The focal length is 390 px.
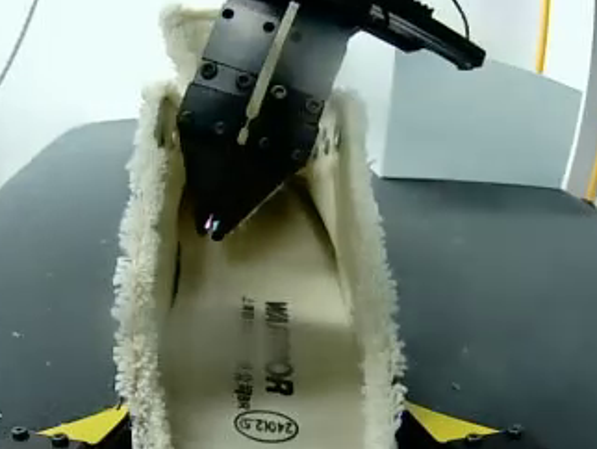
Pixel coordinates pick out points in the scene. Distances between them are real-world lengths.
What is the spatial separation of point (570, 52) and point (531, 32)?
0.272 m

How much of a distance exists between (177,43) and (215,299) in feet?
0.300

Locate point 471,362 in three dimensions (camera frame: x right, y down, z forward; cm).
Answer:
(8.1, 6.1, 15.9)

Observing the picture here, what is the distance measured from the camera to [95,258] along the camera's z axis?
0.212 m

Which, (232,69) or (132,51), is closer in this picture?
(232,69)

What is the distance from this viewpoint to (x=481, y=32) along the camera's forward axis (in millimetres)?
1491

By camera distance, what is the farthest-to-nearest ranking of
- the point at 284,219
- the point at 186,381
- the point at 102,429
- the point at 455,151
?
the point at 455,151
the point at 284,219
the point at 186,381
the point at 102,429

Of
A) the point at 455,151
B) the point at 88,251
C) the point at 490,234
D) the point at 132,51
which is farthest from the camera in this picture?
the point at 132,51

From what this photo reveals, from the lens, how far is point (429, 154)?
38.2 centimetres

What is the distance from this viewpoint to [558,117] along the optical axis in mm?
396

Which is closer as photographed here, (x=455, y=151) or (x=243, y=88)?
(x=243, y=88)

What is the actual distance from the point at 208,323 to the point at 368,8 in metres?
0.118

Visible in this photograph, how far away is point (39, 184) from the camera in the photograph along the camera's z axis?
1.088 feet

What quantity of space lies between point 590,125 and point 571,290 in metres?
2.083

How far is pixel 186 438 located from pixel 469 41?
0.163 m

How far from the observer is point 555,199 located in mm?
400

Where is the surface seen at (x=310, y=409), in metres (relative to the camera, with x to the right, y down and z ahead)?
(0.004, 0.050, 0.099)

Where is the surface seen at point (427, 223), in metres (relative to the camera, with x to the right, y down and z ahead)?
(0.100, -0.002, 0.294)

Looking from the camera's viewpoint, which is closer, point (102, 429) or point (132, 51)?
point (102, 429)

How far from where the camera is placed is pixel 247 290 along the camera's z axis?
5.27 inches

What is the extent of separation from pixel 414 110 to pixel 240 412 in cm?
33.4

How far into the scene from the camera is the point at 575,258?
267 millimetres

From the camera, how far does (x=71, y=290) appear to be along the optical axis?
182 millimetres
